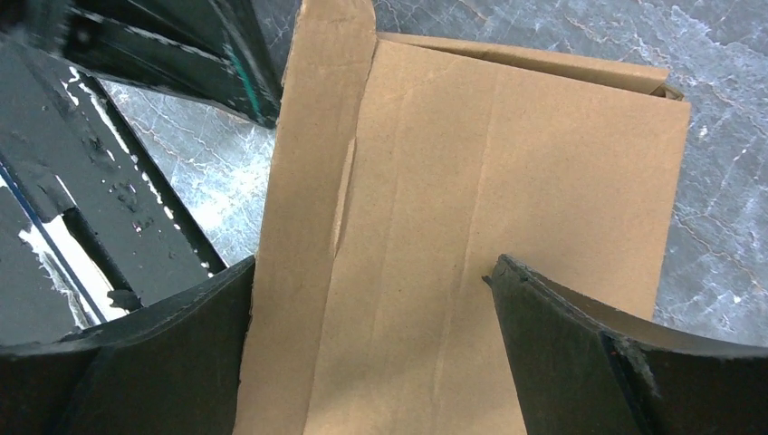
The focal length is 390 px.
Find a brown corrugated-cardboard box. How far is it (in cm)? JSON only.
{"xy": [467, 151], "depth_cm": 15.0}
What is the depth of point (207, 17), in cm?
13.3
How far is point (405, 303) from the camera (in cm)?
14.9
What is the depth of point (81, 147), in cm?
19.8
